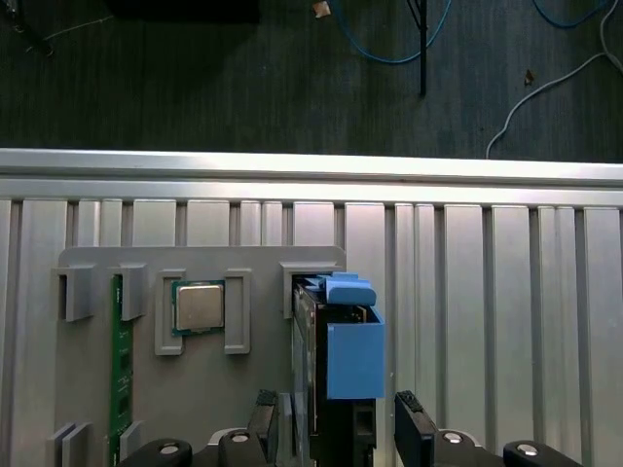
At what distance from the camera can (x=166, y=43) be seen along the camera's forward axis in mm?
1100

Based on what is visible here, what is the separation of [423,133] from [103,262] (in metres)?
1.061

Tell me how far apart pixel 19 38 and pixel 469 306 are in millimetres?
1360

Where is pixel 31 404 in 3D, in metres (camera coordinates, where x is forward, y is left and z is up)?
(0.266, 0.196, -0.116)

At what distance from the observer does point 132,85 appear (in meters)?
1.084

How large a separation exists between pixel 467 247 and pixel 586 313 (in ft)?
0.371

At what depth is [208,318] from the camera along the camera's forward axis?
268 millimetres

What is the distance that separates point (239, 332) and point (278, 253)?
0.204 ft

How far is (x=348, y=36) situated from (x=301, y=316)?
117.4cm

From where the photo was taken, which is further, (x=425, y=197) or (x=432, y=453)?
(x=425, y=197)

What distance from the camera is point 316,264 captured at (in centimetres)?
28.1

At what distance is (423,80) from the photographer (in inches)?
45.38

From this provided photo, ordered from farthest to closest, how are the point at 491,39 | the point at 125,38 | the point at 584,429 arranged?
the point at 491,39
the point at 125,38
the point at 584,429

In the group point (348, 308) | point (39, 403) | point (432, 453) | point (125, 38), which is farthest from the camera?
point (125, 38)

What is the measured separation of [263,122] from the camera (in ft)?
3.638

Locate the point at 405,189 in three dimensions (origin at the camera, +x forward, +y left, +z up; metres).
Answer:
(0.302, -0.074, 0.038)

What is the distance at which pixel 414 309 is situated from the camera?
0.296 meters

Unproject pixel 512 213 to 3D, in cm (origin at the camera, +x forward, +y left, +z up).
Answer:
(30.8, -16.2, 1.9)

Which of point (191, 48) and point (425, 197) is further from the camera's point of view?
point (191, 48)

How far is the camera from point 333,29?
115.4cm

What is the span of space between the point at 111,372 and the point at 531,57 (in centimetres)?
143.5

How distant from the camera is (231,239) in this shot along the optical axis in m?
0.289

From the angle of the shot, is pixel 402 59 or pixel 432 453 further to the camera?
pixel 402 59
